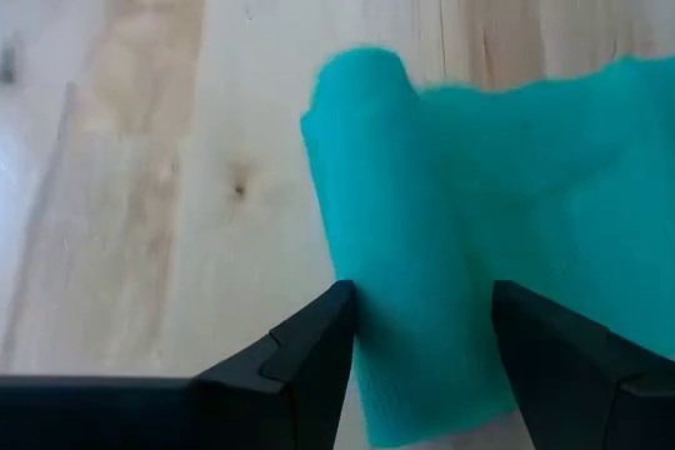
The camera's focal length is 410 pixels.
How much more forward travel do the fingers need to be level with the teal cloth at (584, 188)? Use a full sentence.
Looking down the gripper's axis, the fingertips are behind the teal cloth by 3.9 cm.
Which direction and how far sideways to align the fingertips with the teal cloth? Use a full sentence.
Centering the tool tip on the teal cloth calls for a sideways translation of 6.0 cm right.
